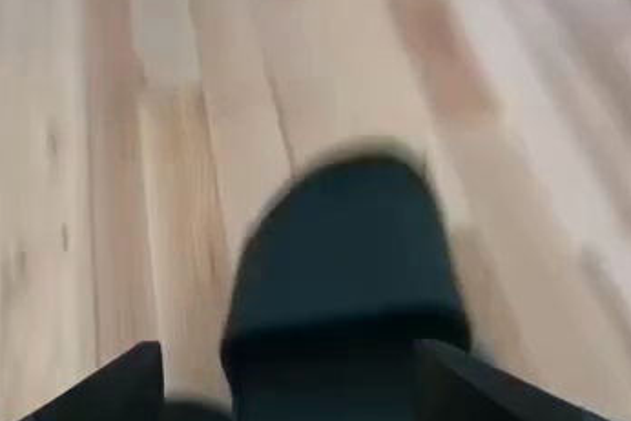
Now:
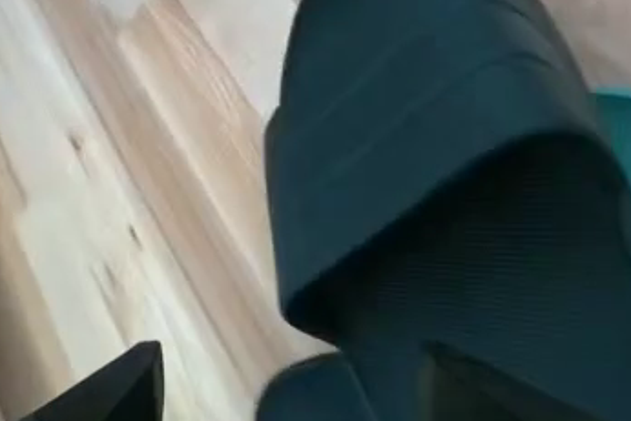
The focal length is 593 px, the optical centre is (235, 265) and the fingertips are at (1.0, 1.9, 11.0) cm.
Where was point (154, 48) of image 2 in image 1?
[166, 124]
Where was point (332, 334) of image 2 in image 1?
[235, 380]
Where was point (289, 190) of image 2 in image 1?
[256, 271]
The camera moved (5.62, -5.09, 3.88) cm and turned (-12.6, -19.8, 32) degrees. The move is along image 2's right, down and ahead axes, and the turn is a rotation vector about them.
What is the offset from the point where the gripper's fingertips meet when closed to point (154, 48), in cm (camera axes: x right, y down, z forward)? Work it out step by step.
Match in image 1: (166, 124)
Lens distortion: small
Without the rotation = (166, 124) rotated by (12.6, 19.8, -32) degrees = (258, -11)
Parallax in x = 258 − 154 = 104 px
Pixels from centre = 258 − 235 = 23 px
Depth = (focal length × move right − pixels from centre × move ahead) / parallax = (593 × 5.62 − 23 × 3.88) / 104 = (3332.66 − 89.24) / 104 = 3243.42 / 104 = 31.2 cm
Right of the camera = (x − centre x) × depth / focal length = (154 − 235) × 31.2 / 593 = -4.3 cm
Down from the camera = (y − centre y) × depth / focal length = (48 − 265) × 31.2 / 593 = -11.4 cm
From the fingertips = (right, down, depth) − fingertips = (-4.3, -11.4, 31.2) − (1.0, 1.9, 11.0) = (-5.3, -13.3, 20.2) cm
Between the fingers? no
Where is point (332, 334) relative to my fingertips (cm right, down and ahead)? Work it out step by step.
Match in image 1: (235, 380)
Lens distortion: small
Without the rotation = (235, 380) rotated by (12.6, 19.8, -32) degrees = (466, 180)
Parallax in y = 180 − 334 = -154 px
Pixels from centre = 180 − 265 = -85 px
Depth = (focal length × move down − pixels from centre × move ahead) / parallax = (593 × (-5.09) − (-85) × 3.88) / (-154) = (-3018.37 − (-329.8)) / (-154) = -2688.57 / (-154) = 17.5 cm
Right of the camera = (x − centre x) × depth / focal length = (332 − 235) × 17.5 / 593 = 2.9 cm
Down from the camera = (y − centre y) × depth / focal length = (334 − 265) × 17.5 / 593 = 2.0 cm
From the fingertips = (right, down, depth) − fingertips = (2.9, 2.0, 17.5) − (1.0, 1.9, 11.0) = (1.9, 0.1, 6.5) cm
Between the fingers? no
